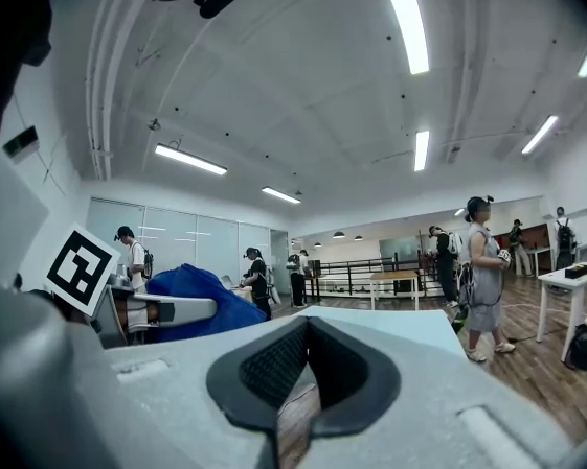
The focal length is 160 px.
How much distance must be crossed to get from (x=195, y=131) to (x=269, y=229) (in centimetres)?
322.6

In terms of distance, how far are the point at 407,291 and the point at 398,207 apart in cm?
238.4

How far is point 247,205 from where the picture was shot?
14.487 feet

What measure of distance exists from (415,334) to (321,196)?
4843 millimetres

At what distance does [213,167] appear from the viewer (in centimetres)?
244.4

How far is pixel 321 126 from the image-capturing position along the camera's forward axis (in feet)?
8.809

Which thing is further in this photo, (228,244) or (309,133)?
(228,244)

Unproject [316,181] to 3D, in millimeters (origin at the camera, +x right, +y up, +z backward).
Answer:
(706, 1684, -4800)

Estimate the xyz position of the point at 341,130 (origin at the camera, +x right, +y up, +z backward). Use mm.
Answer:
(917, 2095, -2732)

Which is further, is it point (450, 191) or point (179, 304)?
point (450, 191)

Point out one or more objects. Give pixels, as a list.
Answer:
- dark railing (339, 278)

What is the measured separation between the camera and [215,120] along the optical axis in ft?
7.762

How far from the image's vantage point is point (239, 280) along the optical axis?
3.834m

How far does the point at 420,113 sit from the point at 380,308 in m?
4.071

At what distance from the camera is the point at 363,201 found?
430.0cm

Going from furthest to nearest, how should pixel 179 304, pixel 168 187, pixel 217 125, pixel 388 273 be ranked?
pixel 388 273 > pixel 168 187 > pixel 217 125 > pixel 179 304

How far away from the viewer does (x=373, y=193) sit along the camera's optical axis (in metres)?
4.135

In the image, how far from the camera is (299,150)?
11.189ft
